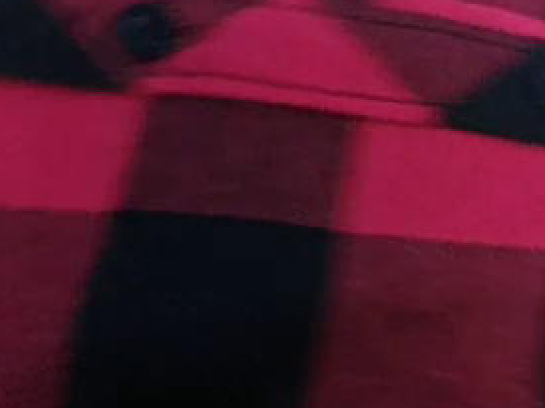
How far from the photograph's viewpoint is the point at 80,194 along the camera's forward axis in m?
0.117

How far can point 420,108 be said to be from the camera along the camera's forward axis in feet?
0.403

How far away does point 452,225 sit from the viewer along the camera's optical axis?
0.383ft

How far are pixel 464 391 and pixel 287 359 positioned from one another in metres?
0.031

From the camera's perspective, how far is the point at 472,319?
112 millimetres

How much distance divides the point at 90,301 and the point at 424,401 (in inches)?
2.31

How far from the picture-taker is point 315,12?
12.8cm

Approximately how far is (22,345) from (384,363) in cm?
6.2

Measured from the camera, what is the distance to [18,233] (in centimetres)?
11.5

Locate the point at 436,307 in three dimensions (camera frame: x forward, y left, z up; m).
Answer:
(0.113, -0.028, -0.018)

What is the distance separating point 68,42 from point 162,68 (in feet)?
0.065

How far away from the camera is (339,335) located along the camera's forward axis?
0.366 ft

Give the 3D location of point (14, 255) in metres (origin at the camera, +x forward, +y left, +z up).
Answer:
(0.114, 0.045, -0.009)

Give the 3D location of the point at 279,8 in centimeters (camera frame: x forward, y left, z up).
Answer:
(12.8, -0.1, 3.8)

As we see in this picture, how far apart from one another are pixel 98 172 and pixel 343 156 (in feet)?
0.143

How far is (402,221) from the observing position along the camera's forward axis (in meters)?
0.117

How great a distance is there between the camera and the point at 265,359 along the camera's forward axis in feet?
0.362

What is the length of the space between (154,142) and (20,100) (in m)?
0.028
